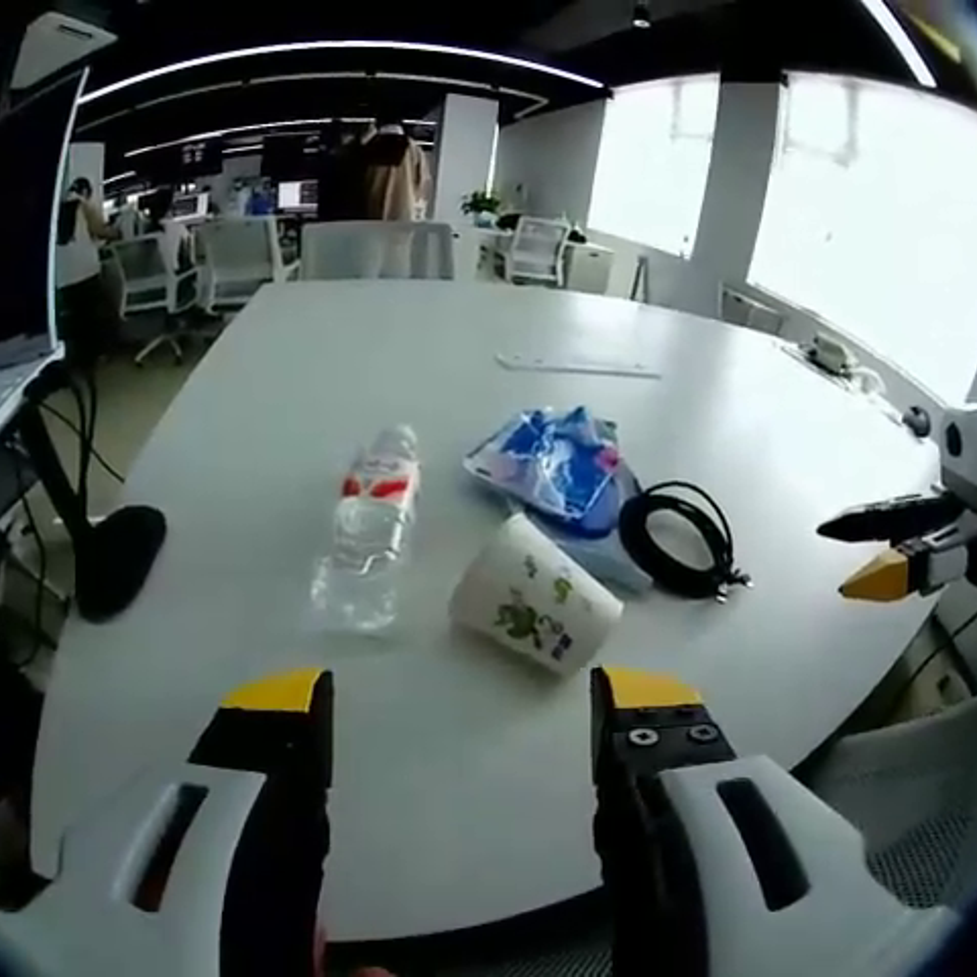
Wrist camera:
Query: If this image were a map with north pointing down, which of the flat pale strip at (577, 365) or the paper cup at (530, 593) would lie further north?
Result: the paper cup
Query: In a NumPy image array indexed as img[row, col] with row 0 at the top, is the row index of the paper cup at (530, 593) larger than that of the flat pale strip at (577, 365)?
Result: yes
